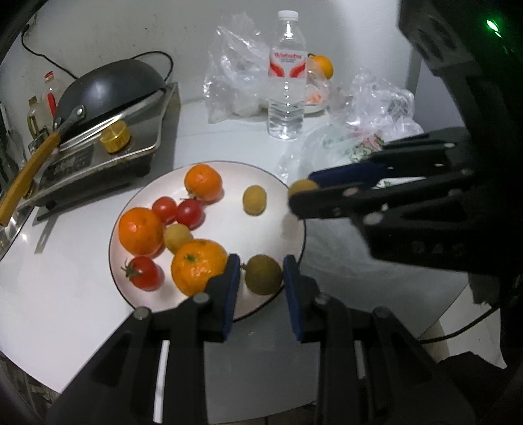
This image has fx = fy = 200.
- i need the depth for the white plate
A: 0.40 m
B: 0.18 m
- B
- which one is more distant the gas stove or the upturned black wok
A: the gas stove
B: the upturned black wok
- B
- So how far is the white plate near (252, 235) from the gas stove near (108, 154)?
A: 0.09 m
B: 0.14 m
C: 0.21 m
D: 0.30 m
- C
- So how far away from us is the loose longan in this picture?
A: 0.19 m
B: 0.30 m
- A
